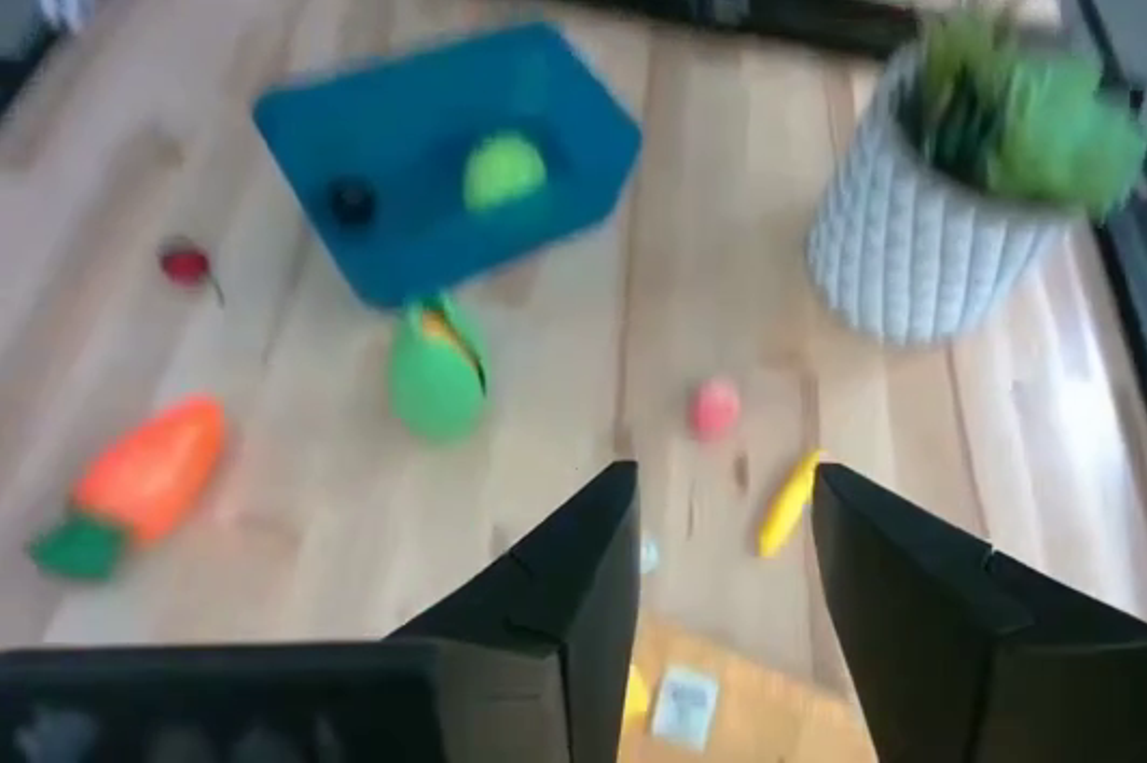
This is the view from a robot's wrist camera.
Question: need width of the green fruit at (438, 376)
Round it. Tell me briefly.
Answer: Just about 4cm.

